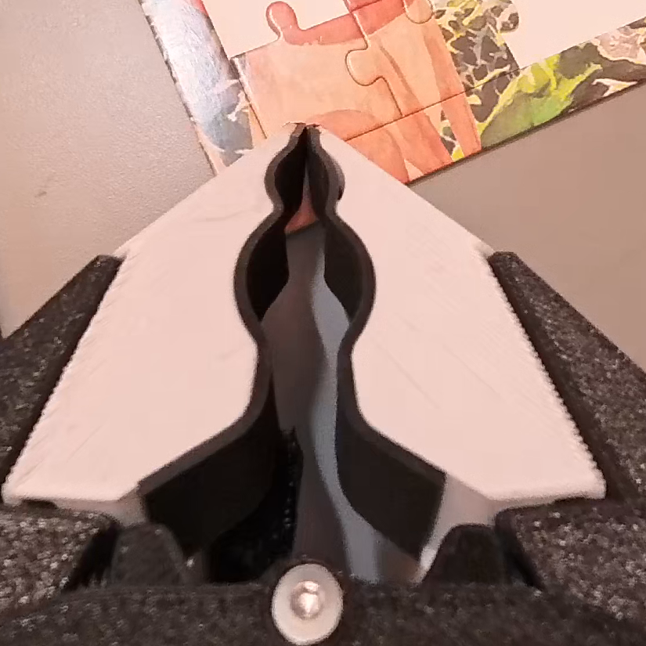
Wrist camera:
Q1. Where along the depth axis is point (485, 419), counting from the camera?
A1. ~3.0 inches.

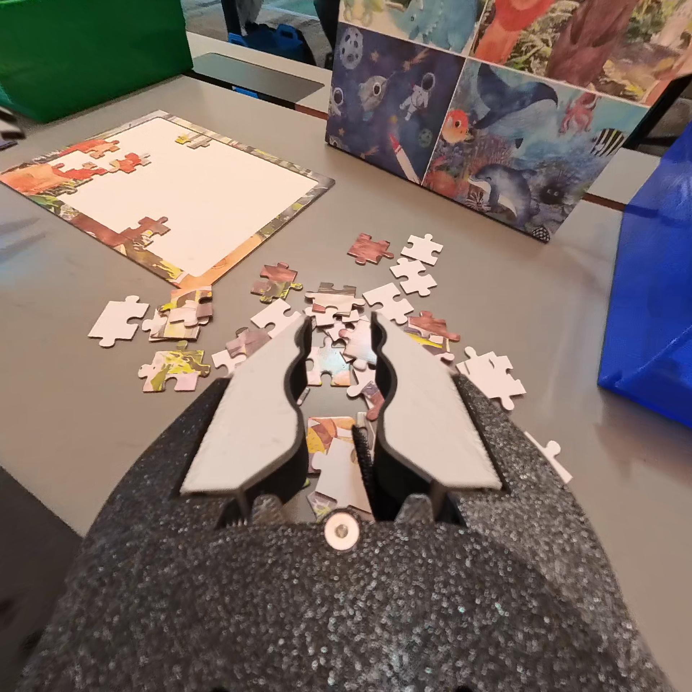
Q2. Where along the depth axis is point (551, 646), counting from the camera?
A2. ~1.6 inches.

